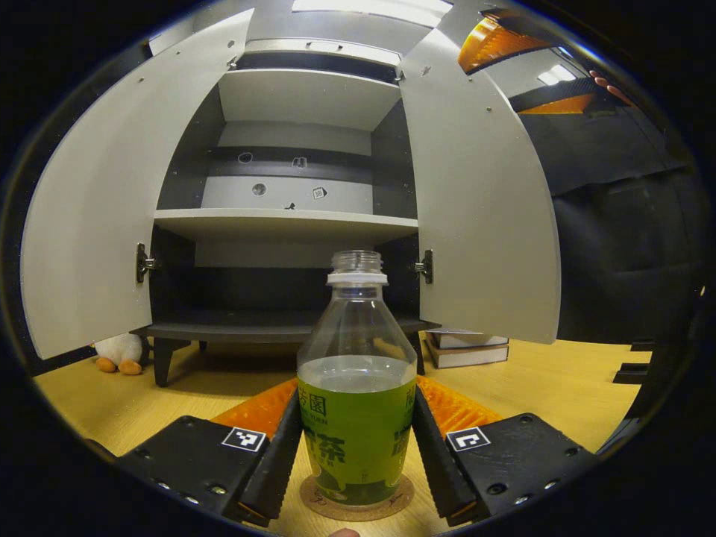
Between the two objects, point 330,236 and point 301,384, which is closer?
point 301,384

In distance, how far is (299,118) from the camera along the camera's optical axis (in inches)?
22.48

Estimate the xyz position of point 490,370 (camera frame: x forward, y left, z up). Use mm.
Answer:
(400, -271, -236)

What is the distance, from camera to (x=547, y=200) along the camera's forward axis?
184 millimetres

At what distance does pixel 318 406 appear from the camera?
0.089 metres

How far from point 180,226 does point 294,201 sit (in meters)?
0.329

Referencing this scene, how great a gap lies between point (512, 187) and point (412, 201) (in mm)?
237

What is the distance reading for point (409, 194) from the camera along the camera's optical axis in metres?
0.452

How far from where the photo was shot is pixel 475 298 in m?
0.287

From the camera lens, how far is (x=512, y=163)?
216 millimetres

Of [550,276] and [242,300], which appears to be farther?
[242,300]

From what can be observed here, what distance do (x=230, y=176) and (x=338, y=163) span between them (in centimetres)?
30.6

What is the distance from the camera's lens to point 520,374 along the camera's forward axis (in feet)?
1.181

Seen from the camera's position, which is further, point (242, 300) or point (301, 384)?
point (242, 300)

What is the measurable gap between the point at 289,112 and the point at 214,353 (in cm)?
75.8

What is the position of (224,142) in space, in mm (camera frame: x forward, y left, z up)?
(521, 385, 409)

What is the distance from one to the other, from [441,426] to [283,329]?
315 millimetres

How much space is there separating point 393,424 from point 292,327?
1.015 ft

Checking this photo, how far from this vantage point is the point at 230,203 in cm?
54.1

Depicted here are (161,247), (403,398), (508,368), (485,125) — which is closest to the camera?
(403,398)

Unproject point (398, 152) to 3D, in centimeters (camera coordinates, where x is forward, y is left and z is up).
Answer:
(49.1, -9.1, 30.3)

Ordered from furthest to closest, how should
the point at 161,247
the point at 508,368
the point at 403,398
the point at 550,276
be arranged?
the point at 508,368
the point at 161,247
the point at 550,276
the point at 403,398

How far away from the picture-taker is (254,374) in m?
0.404
